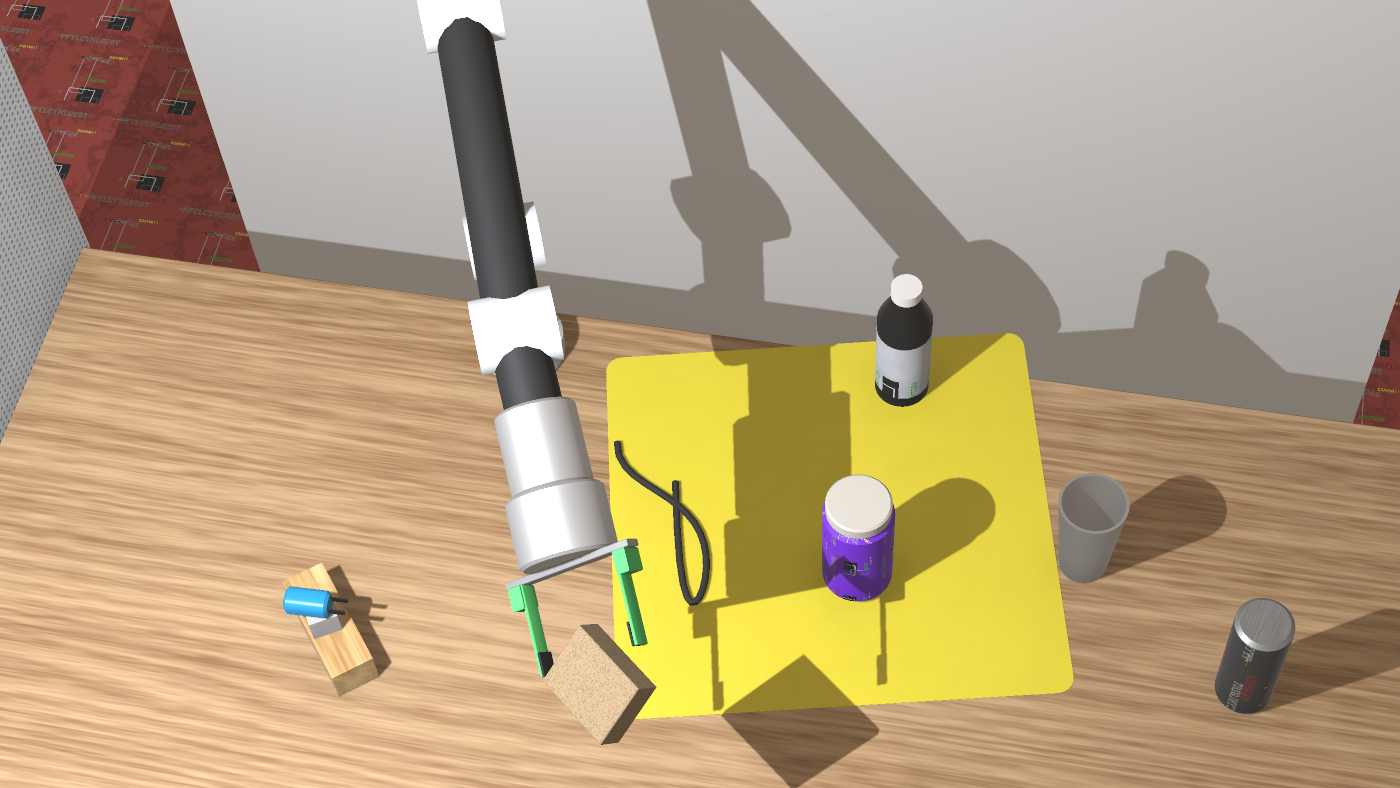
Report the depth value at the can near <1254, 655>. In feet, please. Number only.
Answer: 6.8
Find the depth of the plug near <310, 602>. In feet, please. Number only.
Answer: 7.1
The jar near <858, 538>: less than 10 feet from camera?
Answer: yes
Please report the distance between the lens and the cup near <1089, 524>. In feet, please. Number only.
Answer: 7.4
